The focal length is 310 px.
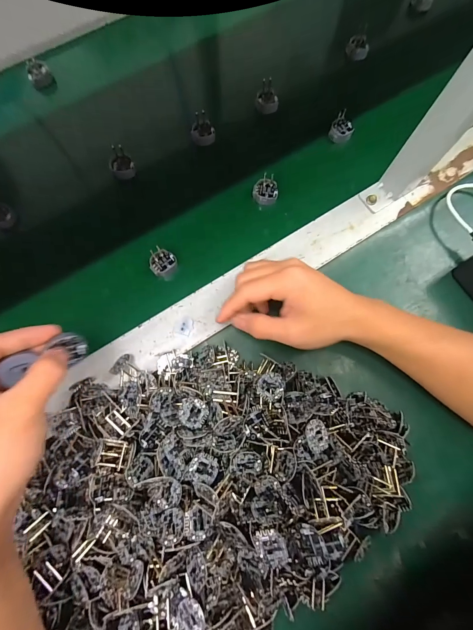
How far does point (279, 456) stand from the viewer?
249 millimetres

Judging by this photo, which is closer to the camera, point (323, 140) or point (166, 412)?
point (166, 412)

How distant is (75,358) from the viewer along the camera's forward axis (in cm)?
24.3

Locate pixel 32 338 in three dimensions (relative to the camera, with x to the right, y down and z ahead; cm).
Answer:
(-15.1, 1.7, 22.7)

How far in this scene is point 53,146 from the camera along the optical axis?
2.636ft

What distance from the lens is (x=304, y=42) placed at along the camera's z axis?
61.2 cm

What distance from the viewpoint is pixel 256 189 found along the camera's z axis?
35.9cm

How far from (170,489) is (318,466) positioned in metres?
0.117

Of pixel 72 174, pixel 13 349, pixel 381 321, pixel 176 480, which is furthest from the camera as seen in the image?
pixel 72 174

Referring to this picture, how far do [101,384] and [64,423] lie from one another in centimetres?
4.5

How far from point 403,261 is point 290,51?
550 mm

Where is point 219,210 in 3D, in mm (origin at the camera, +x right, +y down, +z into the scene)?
(-20, -127, 373)

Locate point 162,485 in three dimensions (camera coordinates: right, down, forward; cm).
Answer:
(-5.9, 13.5, 24.4)

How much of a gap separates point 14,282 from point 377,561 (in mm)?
938

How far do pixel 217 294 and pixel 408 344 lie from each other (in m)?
0.186

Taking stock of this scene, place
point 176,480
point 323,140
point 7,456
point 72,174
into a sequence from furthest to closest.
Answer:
point 72,174, point 323,140, point 176,480, point 7,456

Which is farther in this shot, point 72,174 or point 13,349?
point 72,174

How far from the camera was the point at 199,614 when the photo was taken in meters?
0.218

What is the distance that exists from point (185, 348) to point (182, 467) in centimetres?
11.1

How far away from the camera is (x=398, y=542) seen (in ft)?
0.908

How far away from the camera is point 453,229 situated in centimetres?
34.7

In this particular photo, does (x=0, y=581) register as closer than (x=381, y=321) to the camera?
Yes

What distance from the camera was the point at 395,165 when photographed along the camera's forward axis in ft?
1.061
